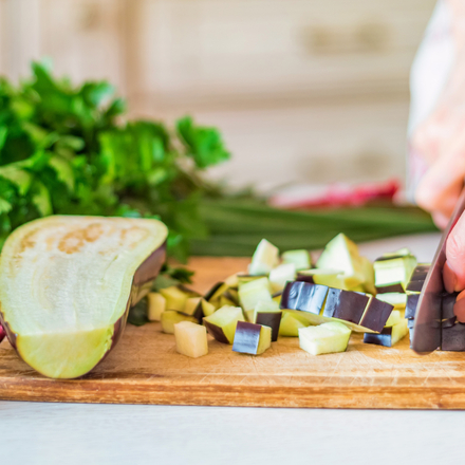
Do you know how wide the halved eggplant is? A rough figure will do. 0.08 m
What is the distance between the camera and the halved eggplant? A rough figure will do. Approximately 0.89 m.
